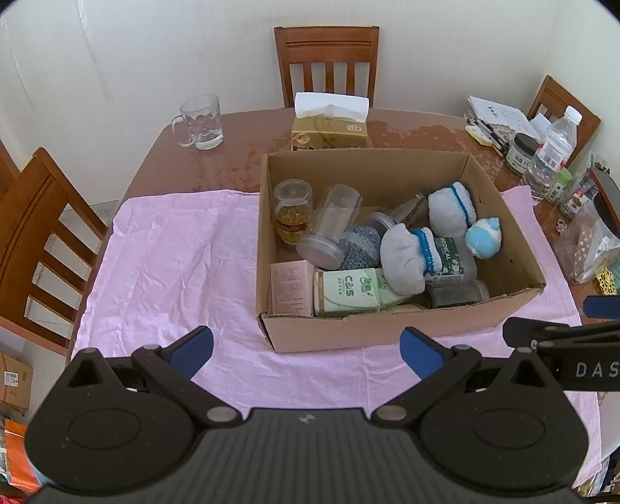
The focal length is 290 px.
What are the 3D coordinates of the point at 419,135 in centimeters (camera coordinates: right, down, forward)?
(24.2, -27.0, 54.9)

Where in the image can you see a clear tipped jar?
(329, 229)

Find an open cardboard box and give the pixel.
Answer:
[372,333]

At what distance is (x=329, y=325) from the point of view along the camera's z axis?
228 millimetres

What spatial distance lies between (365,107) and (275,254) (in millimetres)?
310

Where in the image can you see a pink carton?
(291, 288)

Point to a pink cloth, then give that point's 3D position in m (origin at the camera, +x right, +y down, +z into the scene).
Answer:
(174, 256), at (-0.186, -0.006, 0.373)

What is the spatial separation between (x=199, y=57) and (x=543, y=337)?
123.1 cm

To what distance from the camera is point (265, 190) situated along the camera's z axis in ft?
0.979

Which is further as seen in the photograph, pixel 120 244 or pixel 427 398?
pixel 120 244

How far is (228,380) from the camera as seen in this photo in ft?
0.936

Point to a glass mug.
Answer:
(199, 122)

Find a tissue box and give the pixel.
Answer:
(329,126)

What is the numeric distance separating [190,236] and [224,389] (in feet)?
0.732

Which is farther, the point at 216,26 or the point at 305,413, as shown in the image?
the point at 216,26

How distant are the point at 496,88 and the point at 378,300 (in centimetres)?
133.9

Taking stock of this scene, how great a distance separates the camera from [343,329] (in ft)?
0.782

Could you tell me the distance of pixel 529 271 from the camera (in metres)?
0.248

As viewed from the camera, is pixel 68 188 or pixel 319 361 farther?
pixel 68 188

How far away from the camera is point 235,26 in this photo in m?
0.769

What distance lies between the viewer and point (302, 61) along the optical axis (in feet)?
2.841

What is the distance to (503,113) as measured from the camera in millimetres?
867

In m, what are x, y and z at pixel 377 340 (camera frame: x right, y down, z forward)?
(0.071, 0.081, 0.281)
